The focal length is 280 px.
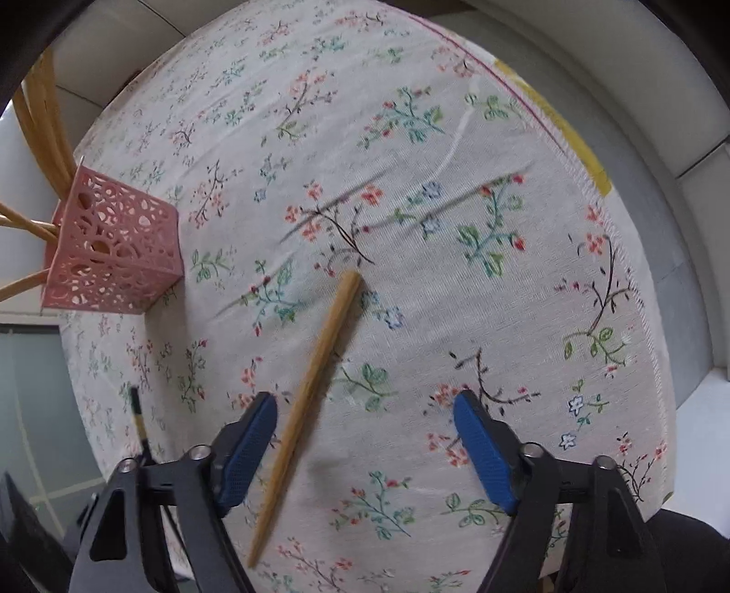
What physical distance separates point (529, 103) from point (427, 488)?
0.698 ft

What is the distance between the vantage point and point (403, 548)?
118mm

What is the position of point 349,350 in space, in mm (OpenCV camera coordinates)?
(-8, 14, 130)

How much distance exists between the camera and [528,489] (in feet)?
0.18

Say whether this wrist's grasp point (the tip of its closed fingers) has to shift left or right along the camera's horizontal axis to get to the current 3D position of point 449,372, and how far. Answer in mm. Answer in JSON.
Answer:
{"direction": "right", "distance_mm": 35}

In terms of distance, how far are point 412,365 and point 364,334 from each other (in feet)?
0.08

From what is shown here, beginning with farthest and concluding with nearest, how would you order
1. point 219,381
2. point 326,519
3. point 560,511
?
point 219,381
point 326,519
point 560,511

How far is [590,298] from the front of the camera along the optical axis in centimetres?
9.8

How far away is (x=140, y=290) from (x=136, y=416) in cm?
9.0

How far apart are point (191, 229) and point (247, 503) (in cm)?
19.2

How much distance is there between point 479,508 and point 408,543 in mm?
45

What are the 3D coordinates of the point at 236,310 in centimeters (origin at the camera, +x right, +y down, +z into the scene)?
(-7.5, -0.6, 14.9)

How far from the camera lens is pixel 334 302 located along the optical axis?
130mm

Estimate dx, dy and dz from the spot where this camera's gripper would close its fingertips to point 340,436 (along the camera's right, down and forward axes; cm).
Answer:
(-1.4, 2.0, 0.1)

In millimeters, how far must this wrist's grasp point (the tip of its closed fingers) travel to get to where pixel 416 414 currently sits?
23

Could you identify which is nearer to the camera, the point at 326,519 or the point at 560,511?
the point at 560,511

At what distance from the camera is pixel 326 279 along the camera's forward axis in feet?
0.44

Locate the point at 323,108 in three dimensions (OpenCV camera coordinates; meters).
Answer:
(-0.027, -0.135, 0.140)

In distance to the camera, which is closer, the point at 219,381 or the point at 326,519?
the point at 326,519

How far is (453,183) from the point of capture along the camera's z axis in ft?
0.39

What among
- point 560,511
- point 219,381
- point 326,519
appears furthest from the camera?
point 219,381

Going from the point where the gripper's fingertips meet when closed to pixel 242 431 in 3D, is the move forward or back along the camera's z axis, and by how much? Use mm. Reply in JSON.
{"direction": "back", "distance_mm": 46}

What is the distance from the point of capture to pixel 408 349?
0.12 m

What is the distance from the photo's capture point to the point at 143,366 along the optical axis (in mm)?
177

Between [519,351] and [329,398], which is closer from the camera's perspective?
[519,351]

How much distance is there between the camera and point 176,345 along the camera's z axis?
0.16 meters

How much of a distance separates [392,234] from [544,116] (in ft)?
0.38
